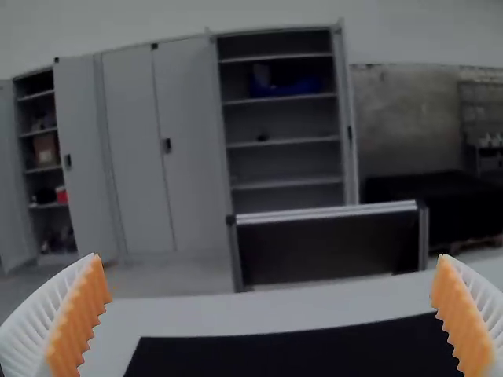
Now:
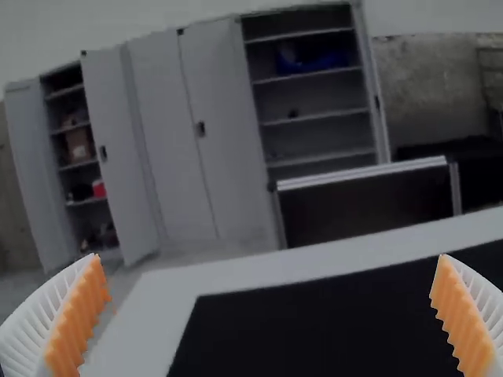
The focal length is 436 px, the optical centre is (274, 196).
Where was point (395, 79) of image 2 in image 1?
[371, 109]
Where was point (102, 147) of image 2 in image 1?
[67, 155]
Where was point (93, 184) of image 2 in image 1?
[57, 189]
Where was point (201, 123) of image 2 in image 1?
[168, 139]
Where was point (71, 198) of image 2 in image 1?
[34, 201]
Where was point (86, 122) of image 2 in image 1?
[53, 127]
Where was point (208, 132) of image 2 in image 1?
[174, 149]
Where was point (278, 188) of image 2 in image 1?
[237, 222]
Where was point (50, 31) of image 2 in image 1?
[29, 30]
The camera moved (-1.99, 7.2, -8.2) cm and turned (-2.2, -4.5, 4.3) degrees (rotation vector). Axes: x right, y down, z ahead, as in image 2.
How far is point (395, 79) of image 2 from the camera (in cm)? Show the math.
In image 1: (371, 109)
Lens distortion: too large to triangulate
Depth ≈ 401.0 cm
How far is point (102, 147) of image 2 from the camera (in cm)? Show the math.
In image 1: (67, 155)
Lens distortion: too large to triangulate
Depth ≈ 332.8 cm
